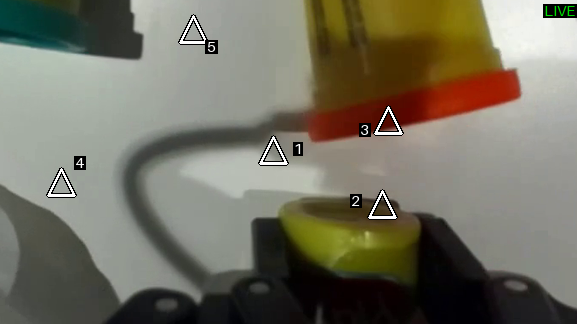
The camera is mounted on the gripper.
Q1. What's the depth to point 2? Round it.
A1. 19 cm

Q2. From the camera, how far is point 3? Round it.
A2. 14 cm

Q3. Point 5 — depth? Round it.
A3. 18 cm

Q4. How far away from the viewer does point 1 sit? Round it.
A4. 19 cm

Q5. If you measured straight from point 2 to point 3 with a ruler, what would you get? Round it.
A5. 5 cm

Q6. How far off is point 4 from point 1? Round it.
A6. 7 cm

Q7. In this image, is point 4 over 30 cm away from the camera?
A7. No

